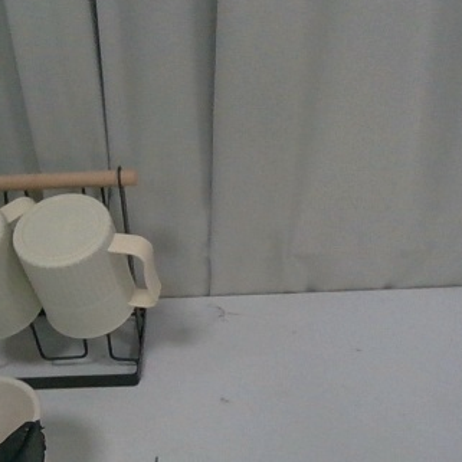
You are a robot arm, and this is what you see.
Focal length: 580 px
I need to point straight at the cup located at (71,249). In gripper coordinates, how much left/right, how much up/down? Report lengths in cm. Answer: 10.8 left / 10.8 down
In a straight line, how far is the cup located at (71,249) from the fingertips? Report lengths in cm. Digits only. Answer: 33.5
